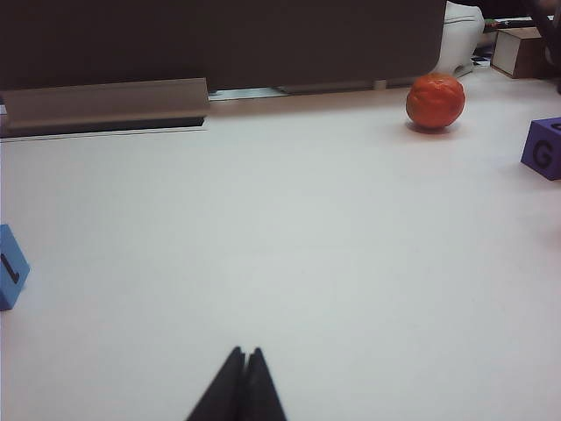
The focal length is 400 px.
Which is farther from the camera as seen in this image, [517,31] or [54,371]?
[517,31]

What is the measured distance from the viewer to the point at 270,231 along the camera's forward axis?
0.391 m

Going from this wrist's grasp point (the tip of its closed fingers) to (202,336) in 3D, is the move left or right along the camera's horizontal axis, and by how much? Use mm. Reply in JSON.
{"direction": "left", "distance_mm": 50}

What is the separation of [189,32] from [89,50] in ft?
0.594

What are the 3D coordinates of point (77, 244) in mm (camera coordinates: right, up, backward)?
(-204, -34, -393)

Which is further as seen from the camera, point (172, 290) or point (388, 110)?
point (388, 110)

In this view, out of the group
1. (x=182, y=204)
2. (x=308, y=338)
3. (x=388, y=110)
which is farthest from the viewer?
(x=388, y=110)

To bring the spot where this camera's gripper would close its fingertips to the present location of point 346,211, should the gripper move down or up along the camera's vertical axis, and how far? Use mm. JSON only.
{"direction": "up", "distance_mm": 34}

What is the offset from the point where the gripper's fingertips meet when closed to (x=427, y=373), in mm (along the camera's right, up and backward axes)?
(98, -66, -156)

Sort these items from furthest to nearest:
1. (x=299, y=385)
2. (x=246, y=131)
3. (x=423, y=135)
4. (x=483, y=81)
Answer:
(x=483, y=81), (x=246, y=131), (x=423, y=135), (x=299, y=385)

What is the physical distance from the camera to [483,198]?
42.0 cm

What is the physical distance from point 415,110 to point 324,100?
21.2 cm

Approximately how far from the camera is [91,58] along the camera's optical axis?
2.330 ft

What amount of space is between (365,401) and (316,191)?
0.254 m

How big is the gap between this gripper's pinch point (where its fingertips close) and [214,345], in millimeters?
197

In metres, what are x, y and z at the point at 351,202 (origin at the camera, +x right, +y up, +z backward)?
(0.072, 0.008, -0.428)

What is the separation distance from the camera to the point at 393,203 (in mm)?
424

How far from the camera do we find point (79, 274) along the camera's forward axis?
35.3cm

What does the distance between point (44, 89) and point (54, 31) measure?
0.336 feet

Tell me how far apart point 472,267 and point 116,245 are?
324 mm

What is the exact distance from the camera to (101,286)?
339 mm

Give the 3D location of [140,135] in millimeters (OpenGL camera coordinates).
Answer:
(-231, 118, -638)

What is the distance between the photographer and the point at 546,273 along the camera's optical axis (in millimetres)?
321

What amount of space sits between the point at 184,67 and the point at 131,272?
1.593ft

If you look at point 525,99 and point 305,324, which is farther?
point 525,99

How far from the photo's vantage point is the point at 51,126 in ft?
2.289

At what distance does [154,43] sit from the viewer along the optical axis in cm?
69.7
